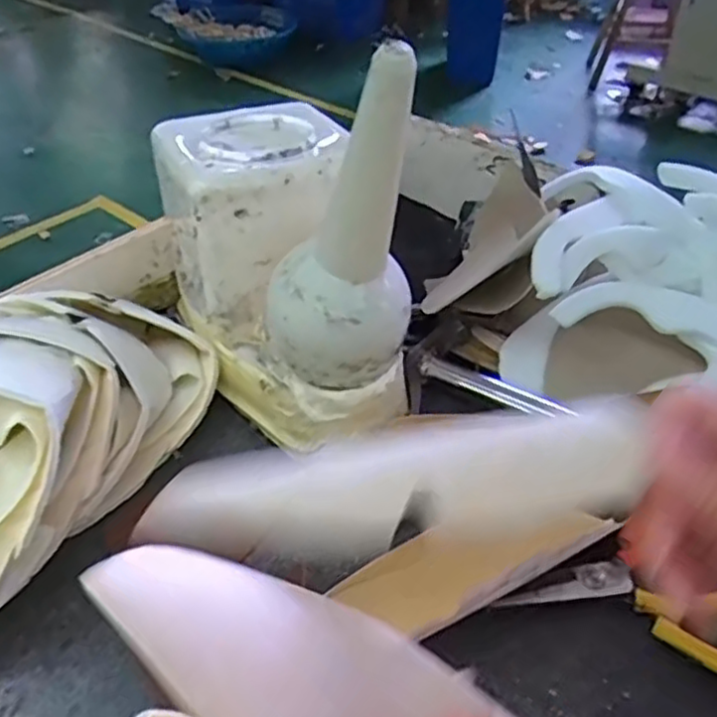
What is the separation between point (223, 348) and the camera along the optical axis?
511mm

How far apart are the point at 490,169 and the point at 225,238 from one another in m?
0.351

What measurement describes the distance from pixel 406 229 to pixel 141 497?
0.416 meters

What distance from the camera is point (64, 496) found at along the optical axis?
408mm

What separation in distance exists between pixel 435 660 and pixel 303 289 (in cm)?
23.6

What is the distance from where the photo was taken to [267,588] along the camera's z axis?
0.213 metres

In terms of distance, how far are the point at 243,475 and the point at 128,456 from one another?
0.716 ft

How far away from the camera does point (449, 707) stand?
214 mm

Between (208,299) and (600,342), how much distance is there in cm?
28.9

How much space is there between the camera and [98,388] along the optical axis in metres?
0.426

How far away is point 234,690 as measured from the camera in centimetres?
19.4

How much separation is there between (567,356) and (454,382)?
0.100 m

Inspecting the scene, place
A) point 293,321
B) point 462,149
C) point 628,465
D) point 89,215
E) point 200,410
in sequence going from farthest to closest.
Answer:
point 89,215 > point 462,149 > point 200,410 > point 293,321 > point 628,465

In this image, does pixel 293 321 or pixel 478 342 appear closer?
pixel 293 321

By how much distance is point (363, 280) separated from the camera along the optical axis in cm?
40.8

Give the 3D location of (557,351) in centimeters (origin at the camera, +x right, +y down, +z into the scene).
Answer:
(15.7, -0.6, 56.4)

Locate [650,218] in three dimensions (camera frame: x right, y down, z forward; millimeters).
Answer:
(214, -102, 523)

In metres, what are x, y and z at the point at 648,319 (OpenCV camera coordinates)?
(0.202, -0.027, 0.498)

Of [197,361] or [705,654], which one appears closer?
[705,654]

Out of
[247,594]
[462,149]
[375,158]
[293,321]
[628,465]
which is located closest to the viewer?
[247,594]

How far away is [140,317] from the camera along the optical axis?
512mm

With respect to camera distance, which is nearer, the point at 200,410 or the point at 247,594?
the point at 247,594

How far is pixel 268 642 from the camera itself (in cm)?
20.4
